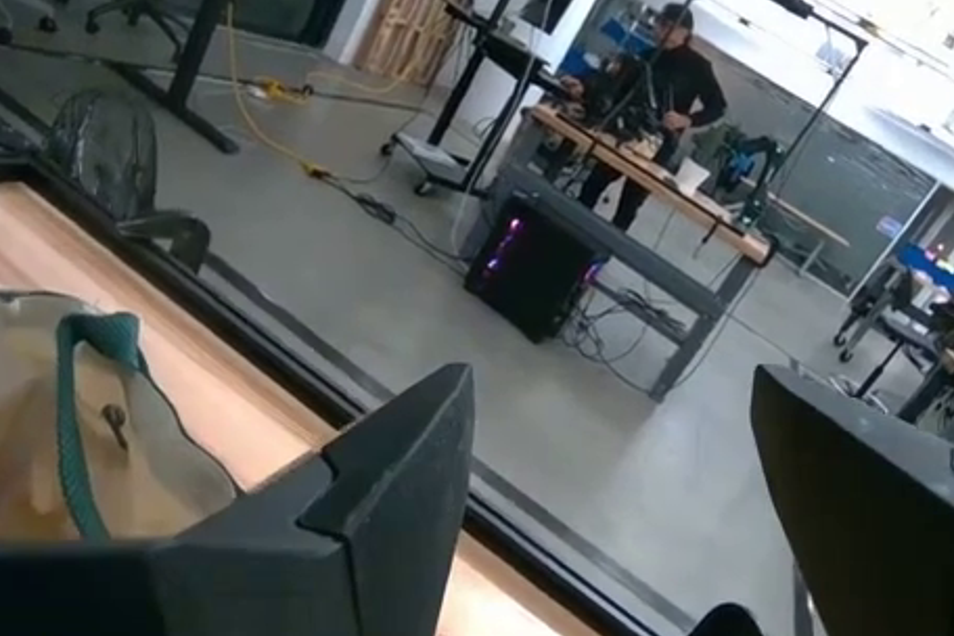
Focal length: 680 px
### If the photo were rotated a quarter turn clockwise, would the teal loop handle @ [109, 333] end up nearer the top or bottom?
Top

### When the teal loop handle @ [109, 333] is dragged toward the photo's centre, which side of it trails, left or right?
Left

